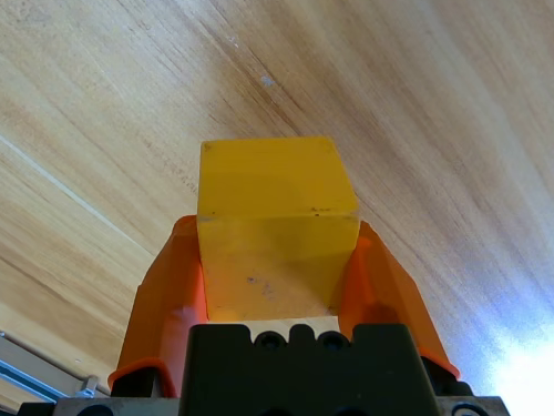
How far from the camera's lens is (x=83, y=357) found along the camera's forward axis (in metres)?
0.261

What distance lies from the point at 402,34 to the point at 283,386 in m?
0.134

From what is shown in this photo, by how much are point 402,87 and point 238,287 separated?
0.101 m

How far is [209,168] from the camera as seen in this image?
0.122 meters

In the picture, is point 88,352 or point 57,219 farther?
point 88,352

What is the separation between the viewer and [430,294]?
0.777 feet

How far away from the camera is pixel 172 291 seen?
10.5 centimetres

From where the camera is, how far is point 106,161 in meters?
0.183

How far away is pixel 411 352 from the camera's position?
0.256 ft

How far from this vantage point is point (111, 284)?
225mm

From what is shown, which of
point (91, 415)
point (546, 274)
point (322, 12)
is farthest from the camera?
point (546, 274)

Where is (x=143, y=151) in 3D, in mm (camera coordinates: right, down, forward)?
(-57, -24, 181)

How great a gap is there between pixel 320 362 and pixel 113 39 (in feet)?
0.445

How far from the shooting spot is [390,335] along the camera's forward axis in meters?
0.081

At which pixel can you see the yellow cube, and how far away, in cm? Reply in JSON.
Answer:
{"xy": [277, 223], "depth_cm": 11.1}

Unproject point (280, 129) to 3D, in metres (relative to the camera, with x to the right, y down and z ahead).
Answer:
(0.001, -0.032, 0.177)

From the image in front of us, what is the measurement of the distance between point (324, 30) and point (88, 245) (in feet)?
0.484

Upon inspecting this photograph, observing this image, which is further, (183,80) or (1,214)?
(1,214)
